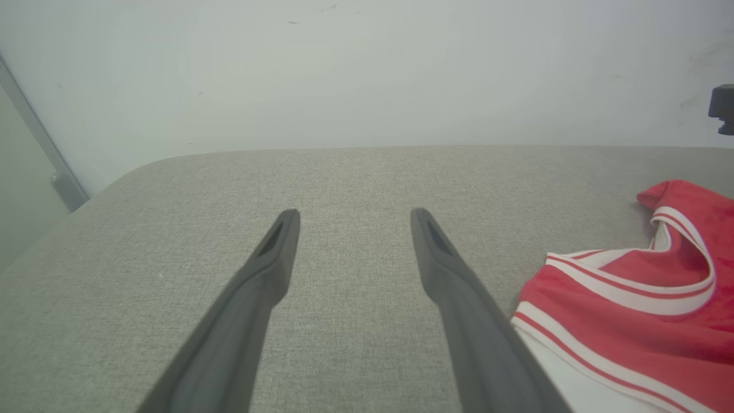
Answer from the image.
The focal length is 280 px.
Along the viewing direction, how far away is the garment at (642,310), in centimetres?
The camera is 18 centimetres from the garment at (642,310).
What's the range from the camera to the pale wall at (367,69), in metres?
0.54 metres.
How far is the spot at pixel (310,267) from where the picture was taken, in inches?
The spot at pixel (310,267) sits about 9 inches away.
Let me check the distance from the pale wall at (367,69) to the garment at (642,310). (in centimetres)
approx 52 centimetres
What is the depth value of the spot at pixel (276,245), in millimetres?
Its depth is about 84 millimetres.
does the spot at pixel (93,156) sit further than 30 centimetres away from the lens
Yes.
